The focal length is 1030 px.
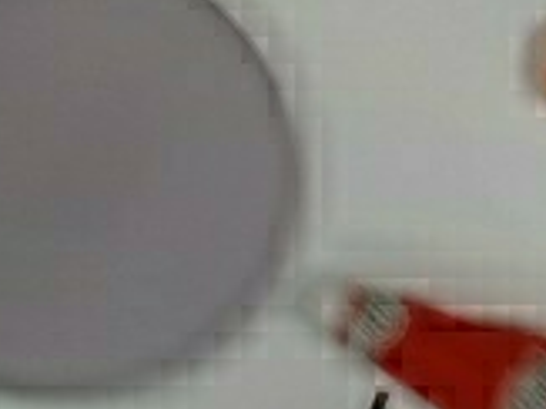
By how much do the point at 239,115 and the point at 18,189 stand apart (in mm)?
114

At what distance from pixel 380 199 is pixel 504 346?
10.0 centimetres

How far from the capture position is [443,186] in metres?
0.537

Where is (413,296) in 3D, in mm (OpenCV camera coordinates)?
(74, 48, 538)

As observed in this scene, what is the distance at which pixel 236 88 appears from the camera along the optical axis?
0.527m

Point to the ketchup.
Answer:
(530,393)

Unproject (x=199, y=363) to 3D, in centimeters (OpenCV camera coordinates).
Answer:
(-3.9, 8.4, 54.4)

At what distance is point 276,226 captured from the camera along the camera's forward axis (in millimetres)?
535

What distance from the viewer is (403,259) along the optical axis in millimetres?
539

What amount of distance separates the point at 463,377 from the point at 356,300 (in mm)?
70

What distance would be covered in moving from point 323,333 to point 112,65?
17.3cm

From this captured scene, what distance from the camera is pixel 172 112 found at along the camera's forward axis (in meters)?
0.523

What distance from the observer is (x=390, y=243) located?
53.8 cm

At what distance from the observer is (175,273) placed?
529 millimetres

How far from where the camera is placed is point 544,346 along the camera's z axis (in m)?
0.502
